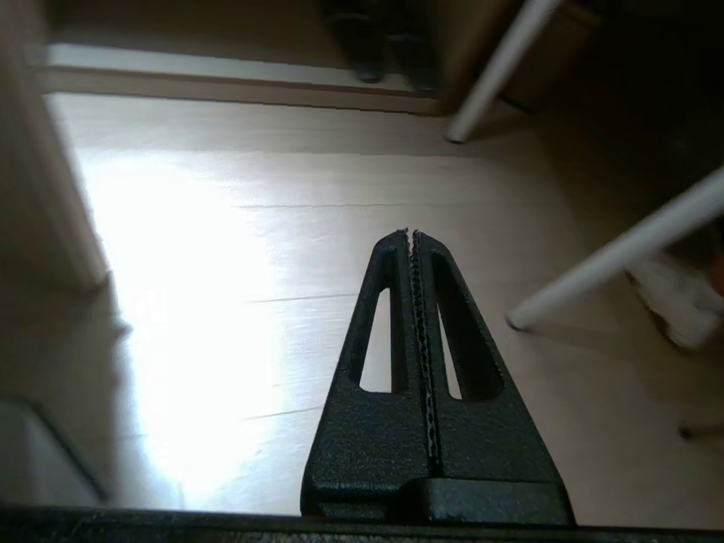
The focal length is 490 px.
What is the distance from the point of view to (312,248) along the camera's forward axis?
940 millimetres

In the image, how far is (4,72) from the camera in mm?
411

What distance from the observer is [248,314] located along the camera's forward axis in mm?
854

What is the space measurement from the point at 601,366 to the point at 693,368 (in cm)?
24.5

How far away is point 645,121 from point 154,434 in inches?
58.09

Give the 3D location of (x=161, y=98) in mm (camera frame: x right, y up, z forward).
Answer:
(-396, 341, 954)

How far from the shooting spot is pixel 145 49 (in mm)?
937

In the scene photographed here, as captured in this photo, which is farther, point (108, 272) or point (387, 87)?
point (387, 87)

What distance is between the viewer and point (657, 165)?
1337 millimetres

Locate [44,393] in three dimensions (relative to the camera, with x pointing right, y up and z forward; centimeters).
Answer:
(-46.7, -17.9, 70.9)

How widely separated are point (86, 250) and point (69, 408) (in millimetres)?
238

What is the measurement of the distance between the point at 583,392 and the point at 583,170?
0.58 meters

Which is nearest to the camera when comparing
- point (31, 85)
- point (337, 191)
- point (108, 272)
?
point (31, 85)

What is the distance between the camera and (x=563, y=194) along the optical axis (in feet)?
3.90

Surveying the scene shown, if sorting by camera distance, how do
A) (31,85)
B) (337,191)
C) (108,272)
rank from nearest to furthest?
(31,85)
(108,272)
(337,191)

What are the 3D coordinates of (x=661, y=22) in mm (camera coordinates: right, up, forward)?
(993, 826, 1601)

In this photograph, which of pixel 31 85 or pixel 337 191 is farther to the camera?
pixel 337 191

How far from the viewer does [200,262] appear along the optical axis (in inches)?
34.09

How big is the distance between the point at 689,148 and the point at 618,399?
76.6 cm

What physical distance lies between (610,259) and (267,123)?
699 mm

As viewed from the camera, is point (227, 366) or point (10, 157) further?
point (227, 366)

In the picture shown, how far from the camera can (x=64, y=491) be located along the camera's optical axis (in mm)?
464

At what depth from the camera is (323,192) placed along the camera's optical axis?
992mm
